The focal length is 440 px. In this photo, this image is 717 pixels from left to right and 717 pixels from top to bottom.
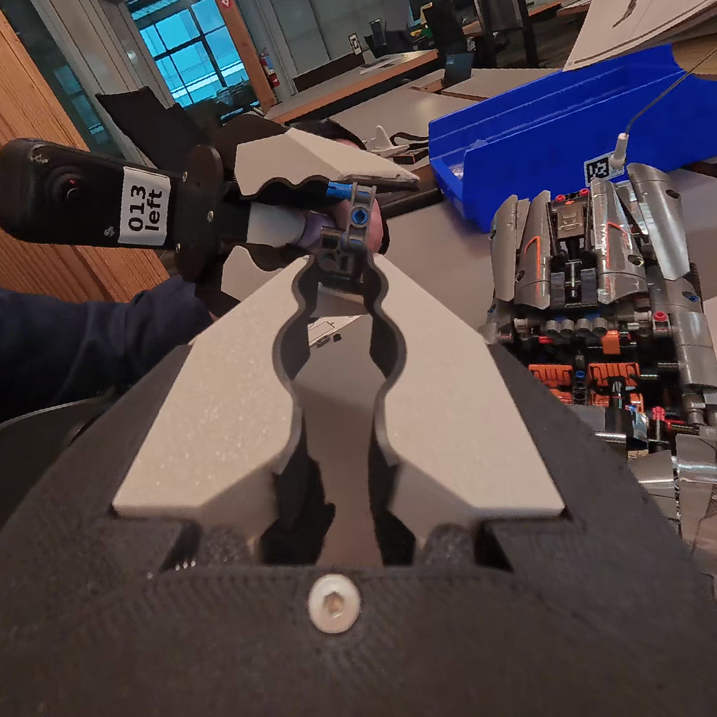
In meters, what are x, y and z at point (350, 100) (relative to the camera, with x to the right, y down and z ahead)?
(-0.036, -1.060, 1.648)

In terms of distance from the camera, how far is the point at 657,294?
0.262 meters

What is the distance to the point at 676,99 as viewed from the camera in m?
0.410

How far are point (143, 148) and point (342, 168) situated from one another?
1.271 meters

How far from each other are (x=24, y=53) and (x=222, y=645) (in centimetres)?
83.2

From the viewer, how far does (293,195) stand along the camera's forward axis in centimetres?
19.0

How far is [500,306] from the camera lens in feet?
1.019

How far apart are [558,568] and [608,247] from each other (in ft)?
0.840

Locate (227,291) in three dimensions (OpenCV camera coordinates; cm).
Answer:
(-6.4, -3.5, 20.7)

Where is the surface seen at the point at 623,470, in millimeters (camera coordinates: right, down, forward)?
(41, 16, 74)

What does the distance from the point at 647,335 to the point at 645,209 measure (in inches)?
3.30

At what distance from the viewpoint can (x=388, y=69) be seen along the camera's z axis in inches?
61.96

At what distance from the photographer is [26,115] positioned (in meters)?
0.528

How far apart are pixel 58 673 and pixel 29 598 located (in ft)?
0.043

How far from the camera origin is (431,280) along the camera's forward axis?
466mm

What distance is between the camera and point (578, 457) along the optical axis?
7.5 cm

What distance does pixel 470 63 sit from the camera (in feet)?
3.835
